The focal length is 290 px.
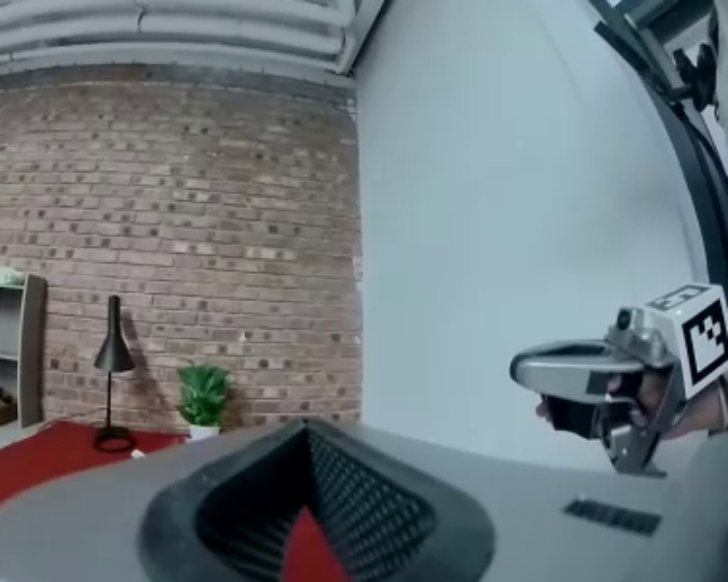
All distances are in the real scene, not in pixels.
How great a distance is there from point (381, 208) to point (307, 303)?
0.527 metres

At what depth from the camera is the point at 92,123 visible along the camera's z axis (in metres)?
0.908

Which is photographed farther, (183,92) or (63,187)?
(183,92)

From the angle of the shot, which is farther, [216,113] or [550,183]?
[216,113]

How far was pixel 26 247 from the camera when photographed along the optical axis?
2.447ft

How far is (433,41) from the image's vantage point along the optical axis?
3.013ft

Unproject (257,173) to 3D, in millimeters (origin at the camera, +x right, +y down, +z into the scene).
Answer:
(-481, -550, 1235)

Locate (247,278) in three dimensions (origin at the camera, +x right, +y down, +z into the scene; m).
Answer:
(-0.486, -0.051, 1.164)

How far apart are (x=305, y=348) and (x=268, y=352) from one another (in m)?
0.160

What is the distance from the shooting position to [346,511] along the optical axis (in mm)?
86

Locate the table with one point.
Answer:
[18, 466]

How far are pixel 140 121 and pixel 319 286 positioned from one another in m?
1.200

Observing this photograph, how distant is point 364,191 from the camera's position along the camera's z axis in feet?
4.657

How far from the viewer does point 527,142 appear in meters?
0.650

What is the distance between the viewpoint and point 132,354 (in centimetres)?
93.1

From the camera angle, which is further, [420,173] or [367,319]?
[367,319]

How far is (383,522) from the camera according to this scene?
73 mm

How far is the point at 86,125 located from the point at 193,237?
0.857 metres
